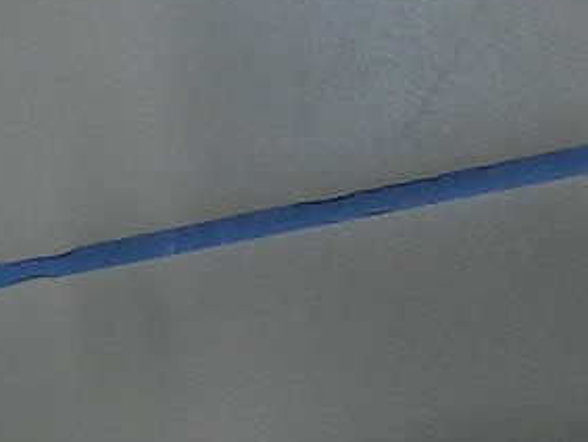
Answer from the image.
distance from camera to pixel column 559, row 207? I'd estimate 341 mm.
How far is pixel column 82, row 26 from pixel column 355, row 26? 109 mm or so.
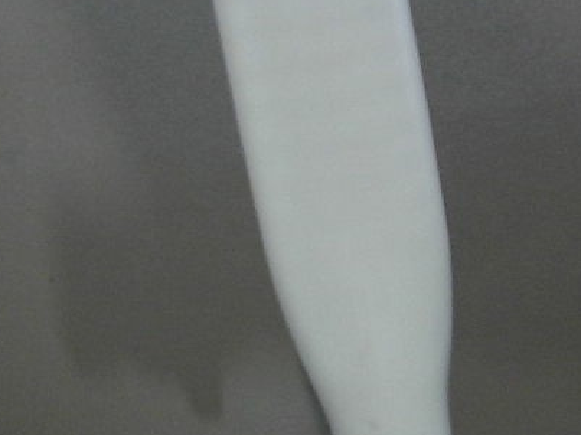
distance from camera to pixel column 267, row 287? I'd estimate 200 mm.
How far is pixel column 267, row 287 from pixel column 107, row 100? 72 mm or so.
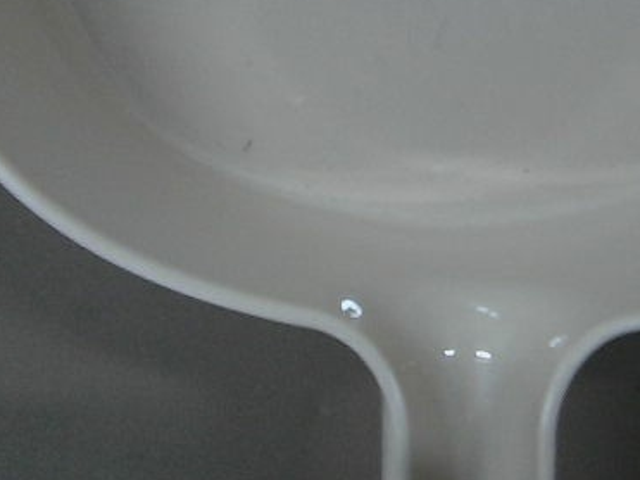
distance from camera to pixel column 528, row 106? I'd estimate 186 mm.
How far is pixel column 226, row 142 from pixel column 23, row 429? 97 mm or so.
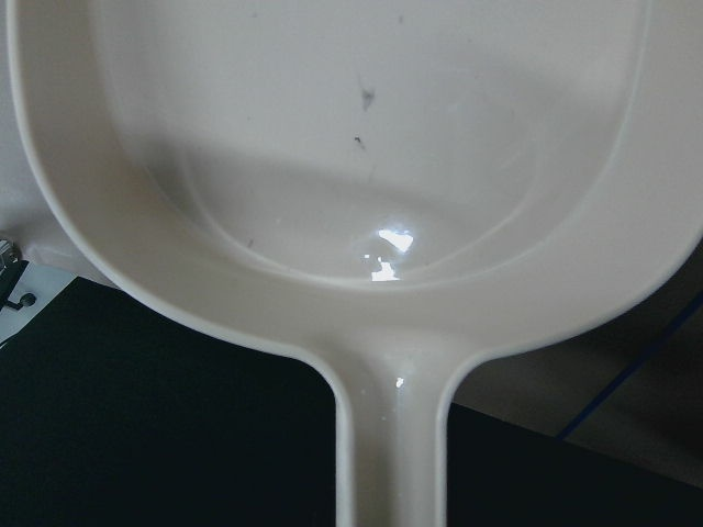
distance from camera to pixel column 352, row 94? I'd estimate 174 mm.
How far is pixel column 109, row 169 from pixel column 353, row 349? 101 mm or so.
